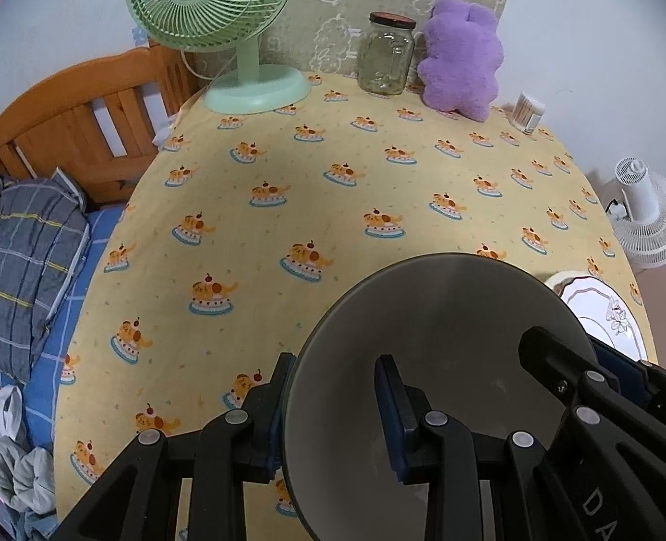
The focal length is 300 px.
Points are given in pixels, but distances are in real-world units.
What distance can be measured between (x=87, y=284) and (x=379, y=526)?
0.751 metres

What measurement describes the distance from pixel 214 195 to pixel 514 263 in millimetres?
313

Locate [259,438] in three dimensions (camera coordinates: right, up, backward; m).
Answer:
(-0.020, -0.045, -0.069)

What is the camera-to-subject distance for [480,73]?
13.45 inches

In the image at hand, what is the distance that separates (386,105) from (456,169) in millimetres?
162

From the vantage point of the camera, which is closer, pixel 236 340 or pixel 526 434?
pixel 526 434

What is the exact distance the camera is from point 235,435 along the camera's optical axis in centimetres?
6.6

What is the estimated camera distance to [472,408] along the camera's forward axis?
0.124 m

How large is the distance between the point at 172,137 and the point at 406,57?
1.187 ft

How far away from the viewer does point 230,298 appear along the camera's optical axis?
8.73 inches

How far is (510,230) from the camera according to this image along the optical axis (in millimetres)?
286

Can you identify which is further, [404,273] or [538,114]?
[538,114]

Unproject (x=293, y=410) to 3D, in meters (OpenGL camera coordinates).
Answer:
(-0.012, -0.042, -0.081)

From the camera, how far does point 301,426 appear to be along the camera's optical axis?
0.083m

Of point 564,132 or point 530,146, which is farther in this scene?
point 564,132

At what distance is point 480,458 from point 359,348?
0.197 feet

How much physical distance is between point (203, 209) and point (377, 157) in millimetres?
200

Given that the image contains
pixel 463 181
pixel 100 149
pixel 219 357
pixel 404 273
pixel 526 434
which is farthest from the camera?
pixel 100 149

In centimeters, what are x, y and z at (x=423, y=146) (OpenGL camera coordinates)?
(11.6, 16.2, -34.7)

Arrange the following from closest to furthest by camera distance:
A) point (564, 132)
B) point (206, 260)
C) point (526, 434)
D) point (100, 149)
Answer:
point (526, 434)
point (206, 260)
point (564, 132)
point (100, 149)

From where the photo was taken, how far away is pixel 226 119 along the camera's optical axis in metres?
0.354

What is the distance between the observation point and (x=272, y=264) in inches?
9.46

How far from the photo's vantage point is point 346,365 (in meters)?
0.105
